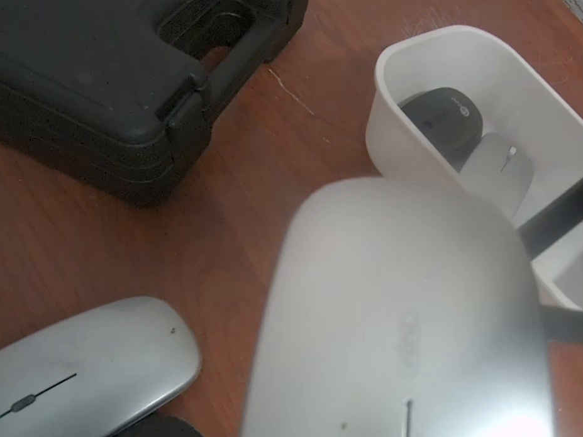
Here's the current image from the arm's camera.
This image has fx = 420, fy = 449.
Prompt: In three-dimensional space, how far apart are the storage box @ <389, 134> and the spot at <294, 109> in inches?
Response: about 3.6 in

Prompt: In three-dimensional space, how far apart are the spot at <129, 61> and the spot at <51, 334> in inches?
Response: about 5.3 in

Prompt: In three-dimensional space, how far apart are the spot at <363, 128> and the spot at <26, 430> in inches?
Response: about 11.0 in

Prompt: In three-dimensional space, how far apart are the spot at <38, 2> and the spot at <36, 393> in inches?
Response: about 7.3 in

